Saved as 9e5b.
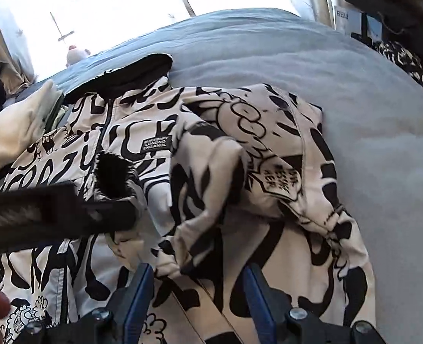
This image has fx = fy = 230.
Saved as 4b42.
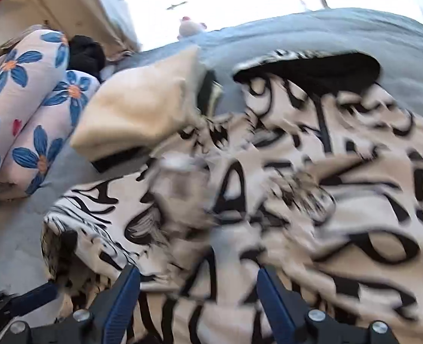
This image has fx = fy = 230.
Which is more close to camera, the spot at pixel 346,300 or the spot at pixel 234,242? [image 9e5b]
Going with the spot at pixel 346,300.

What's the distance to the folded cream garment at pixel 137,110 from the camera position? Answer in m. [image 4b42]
The camera is 0.421 m from the folded cream garment at pixel 137,110.

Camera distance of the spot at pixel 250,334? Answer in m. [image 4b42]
Its depth is about 0.160 m.

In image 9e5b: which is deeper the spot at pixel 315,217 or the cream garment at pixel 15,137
The farther one is the cream garment at pixel 15,137.

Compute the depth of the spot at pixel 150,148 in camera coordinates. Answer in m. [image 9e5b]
It's 0.321 m away.

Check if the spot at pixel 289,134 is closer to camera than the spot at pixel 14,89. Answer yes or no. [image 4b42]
Yes.

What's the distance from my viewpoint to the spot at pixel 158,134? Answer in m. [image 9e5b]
Close to 0.343 m.

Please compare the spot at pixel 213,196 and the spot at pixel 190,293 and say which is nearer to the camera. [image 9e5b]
The spot at pixel 213,196 is closest.

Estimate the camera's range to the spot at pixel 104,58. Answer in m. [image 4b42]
The camera is 0.997 m from the spot at pixel 104,58.

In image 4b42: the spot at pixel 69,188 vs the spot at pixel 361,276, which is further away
The spot at pixel 69,188.

